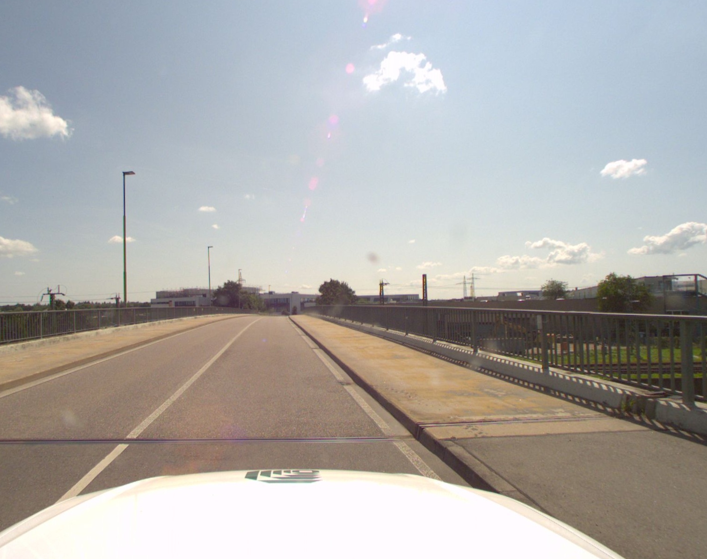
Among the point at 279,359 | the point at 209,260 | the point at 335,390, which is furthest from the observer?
the point at 209,260

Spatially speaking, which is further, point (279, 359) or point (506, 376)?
point (279, 359)

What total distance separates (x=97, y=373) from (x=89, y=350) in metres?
3.65

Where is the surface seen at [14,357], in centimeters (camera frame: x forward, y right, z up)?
(1026, -863, -194)

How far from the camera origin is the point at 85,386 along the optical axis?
24.9ft

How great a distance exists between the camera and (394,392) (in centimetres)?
690

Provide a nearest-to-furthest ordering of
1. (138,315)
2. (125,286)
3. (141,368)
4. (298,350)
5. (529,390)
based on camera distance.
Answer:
1. (529,390)
2. (141,368)
3. (298,350)
4. (125,286)
5. (138,315)

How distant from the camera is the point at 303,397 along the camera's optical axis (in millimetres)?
7180

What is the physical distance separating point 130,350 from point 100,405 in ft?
26.1

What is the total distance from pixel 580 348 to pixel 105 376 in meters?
8.45

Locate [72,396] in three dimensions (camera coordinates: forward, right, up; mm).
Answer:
(6745, -4607, -1889)

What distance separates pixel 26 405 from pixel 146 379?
8.06 feet

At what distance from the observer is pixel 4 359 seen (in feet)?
32.0

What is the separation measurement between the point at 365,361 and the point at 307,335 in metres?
9.44

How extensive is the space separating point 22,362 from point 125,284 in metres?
13.9

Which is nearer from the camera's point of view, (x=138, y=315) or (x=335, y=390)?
(x=335, y=390)

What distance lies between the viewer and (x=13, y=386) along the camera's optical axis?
7400 millimetres

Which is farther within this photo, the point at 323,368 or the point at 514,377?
the point at 323,368

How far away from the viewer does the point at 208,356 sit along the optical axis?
1218cm

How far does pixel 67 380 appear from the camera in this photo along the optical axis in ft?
26.5

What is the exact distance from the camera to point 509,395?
6.64 metres

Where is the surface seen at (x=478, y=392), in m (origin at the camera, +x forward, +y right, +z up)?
(6.93, 1.76, -1.61)

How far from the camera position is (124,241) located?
2271 centimetres
